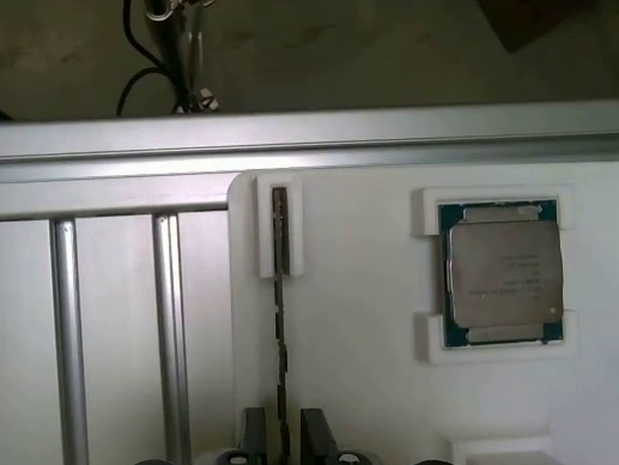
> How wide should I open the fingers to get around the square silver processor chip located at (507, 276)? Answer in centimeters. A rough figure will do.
That'd be about 4 cm.
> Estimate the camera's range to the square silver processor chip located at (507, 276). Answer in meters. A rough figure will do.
That's 0.17 m.
